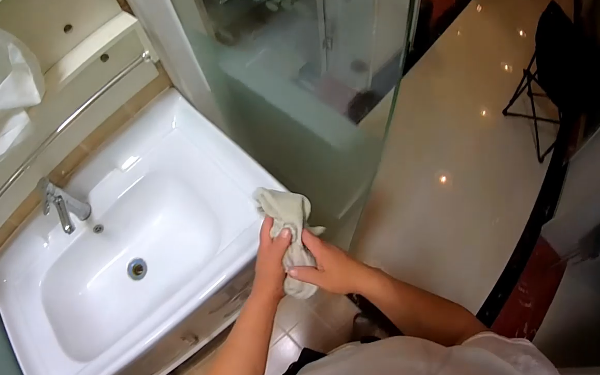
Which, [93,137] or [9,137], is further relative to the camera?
[93,137]

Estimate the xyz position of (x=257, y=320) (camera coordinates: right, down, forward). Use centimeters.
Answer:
(-5.7, 20.0, 44.3)

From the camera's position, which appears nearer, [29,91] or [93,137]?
[29,91]

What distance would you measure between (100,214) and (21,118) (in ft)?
1.27

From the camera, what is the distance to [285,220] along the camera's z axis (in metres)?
0.48

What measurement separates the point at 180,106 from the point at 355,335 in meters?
1.16

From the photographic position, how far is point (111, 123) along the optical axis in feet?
2.30

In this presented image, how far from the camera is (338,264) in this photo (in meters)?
0.45

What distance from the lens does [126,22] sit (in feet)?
1.58

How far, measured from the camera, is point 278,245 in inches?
18.41

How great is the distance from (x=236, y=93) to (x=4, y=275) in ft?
2.89

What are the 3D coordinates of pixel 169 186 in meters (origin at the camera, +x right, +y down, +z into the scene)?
(-0.333, -0.001, 0.768)

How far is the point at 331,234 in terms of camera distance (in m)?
1.14

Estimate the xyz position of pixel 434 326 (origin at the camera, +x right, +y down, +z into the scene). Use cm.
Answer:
(19.4, 19.0, 38.3)

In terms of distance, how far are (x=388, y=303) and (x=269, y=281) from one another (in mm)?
177

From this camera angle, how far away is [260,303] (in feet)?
1.48

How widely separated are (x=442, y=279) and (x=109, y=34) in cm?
211.2

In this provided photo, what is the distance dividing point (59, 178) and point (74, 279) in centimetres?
28.9

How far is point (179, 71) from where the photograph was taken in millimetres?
698

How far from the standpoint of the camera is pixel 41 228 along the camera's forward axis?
0.66 metres
